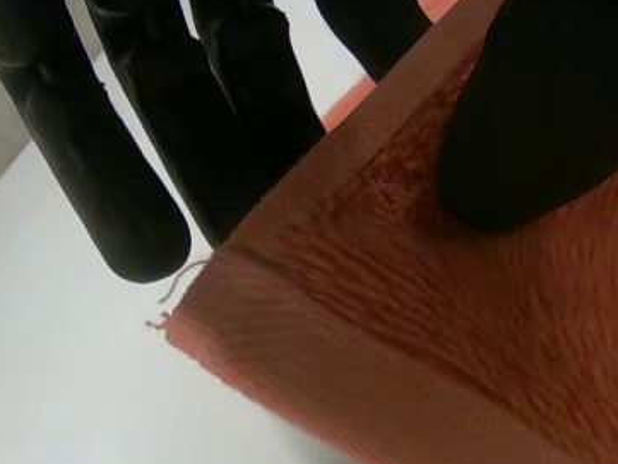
### Give the depth of the point at (29, 139) relative to the camera.
Roughly 67.8cm.

### What is the depth value of the point at (130, 321)?
35.4cm or so.

### How far back from the lens is the point at (190, 456)?
I'd say 26.8cm.

### Which of these two is further from the camera: the point at (29, 221), the point at (77, 273)?
That would be the point at (29, 221).

### Which of the point at (95, 454) and the point at (4, 180) is the camera farther from?
The farther one is the point at (4, 180).

### Distance, the point at (29, 221) to the point at (130, 321)?
Approximately 23.7cm.

### Distance from the point at (95, 454) to the point at (77, 273)?
I'd say 14.9cm.

